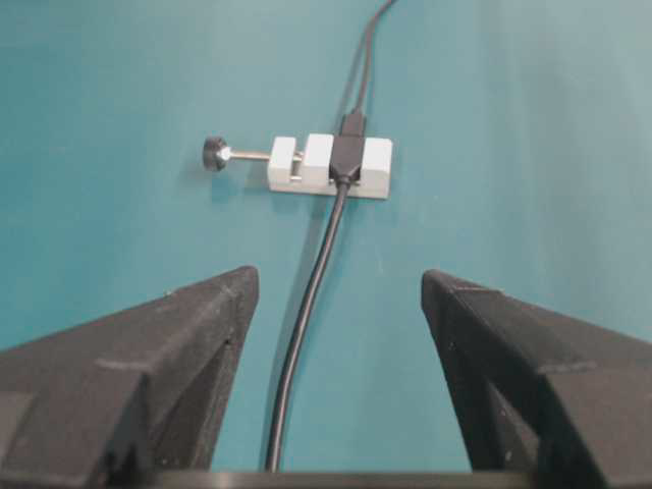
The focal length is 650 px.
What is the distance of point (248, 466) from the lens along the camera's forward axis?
0.877 ft

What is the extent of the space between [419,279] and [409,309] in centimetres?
1.9

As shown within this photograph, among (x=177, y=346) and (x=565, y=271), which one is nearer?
(x=177, y=346)

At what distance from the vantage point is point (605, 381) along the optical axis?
8.9 cm

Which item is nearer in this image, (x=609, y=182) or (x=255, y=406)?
(x=255, y=406)

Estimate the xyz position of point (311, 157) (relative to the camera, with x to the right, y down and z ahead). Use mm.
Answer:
(-2, -44, 340)

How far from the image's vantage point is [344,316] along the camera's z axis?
313 millimetres

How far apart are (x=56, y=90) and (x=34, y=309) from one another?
18.5 cm

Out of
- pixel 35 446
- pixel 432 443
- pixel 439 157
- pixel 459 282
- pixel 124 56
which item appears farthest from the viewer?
pixel 124 56

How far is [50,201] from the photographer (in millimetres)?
375

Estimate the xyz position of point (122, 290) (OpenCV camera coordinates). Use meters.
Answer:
(-0.098, 0.025, 0.330)

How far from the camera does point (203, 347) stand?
0.412 ft

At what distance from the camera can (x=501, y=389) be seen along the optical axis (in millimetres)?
107

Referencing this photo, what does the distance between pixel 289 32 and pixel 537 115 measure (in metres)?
0.189

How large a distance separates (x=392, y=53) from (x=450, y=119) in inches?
3.13

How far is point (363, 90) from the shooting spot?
1.361 ft

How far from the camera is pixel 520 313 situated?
119mm

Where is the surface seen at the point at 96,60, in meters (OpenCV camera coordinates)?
(-0.157, -0.130, 0.465)

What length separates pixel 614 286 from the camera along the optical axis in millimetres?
316

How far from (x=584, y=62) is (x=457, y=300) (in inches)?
14.32

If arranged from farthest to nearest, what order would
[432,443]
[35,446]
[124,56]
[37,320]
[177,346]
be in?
[124,56], [37,320], [432,443], [177,346], [35,446]

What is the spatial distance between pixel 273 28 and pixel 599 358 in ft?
1.406
